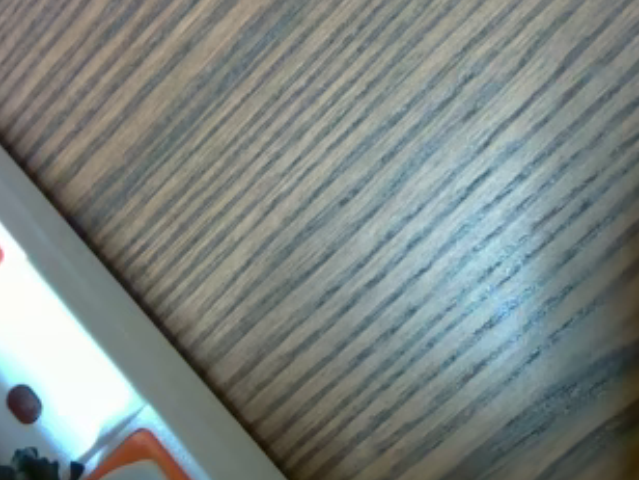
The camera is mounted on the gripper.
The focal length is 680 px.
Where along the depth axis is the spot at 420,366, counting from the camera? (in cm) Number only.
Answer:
11.5
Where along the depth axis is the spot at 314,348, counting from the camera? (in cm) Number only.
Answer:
12.3
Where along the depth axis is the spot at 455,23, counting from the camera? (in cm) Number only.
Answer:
11.5
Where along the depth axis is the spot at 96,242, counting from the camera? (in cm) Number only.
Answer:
14.4
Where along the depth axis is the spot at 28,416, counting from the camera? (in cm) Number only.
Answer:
11.7
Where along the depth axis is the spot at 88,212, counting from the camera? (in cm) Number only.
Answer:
14.5
